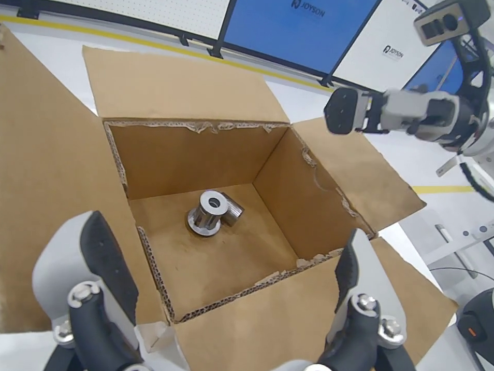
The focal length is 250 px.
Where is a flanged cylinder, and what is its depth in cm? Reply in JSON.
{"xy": [204, 218], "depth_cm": 38.5}
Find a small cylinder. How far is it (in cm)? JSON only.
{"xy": [234, 212], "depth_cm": 42.5}
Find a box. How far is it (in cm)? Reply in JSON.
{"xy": [248, 298], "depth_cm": 21.1}
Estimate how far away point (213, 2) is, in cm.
193.3
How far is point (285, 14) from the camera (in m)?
2.163
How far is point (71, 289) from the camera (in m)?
0.080
